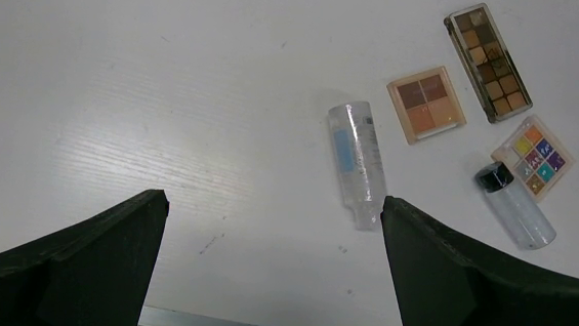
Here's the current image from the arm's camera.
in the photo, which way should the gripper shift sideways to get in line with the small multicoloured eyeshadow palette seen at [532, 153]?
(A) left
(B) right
B
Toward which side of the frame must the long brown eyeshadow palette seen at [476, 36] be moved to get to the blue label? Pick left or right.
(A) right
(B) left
B
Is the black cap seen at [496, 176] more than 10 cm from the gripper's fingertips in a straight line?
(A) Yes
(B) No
A
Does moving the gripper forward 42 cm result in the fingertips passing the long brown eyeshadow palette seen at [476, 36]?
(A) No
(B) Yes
B
